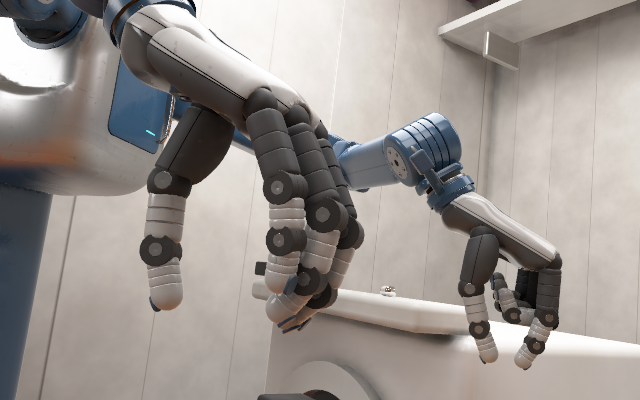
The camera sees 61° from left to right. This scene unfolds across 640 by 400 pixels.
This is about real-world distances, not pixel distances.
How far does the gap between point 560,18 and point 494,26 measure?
10.77 inches

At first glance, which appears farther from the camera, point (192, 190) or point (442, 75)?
point (442, 75)

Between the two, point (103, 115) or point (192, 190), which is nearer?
point (103, 115)

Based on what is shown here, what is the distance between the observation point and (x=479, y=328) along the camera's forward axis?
0.66 m

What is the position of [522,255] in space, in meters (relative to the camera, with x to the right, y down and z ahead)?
(0.239, 0.066, 0.648)

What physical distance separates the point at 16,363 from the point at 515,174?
7.227 feet

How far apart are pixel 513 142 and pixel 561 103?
28.6cm

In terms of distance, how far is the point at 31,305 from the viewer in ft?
3.81

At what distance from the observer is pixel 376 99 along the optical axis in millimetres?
2387

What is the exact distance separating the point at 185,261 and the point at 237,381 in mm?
476

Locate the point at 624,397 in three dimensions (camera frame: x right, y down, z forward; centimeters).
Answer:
(64.2, 41.6, 115.6)

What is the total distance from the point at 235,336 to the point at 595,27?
2.00 metres

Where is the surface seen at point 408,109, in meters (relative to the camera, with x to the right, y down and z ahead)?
(0.402, -0.411, 2.487)

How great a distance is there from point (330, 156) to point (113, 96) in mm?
733

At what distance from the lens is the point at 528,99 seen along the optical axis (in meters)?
2.63

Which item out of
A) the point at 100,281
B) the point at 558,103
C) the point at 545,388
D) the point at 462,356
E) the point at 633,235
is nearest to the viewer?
the point at 462,356

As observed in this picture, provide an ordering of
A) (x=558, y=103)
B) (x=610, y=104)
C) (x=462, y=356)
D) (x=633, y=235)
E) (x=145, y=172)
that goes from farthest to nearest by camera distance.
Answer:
(x=558, y=103) → (x=610, y=104) → (x=633, y=235) → (x=145, y=172) → (x=462, y=356)

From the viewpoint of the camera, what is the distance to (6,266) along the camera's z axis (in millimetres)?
1069

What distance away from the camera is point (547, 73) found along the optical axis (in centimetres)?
256.2

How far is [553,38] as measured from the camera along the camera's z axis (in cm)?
256.7

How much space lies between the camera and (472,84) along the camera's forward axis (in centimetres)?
273.1

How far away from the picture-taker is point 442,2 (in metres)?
2.65

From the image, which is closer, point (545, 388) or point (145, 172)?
point (545, 388)
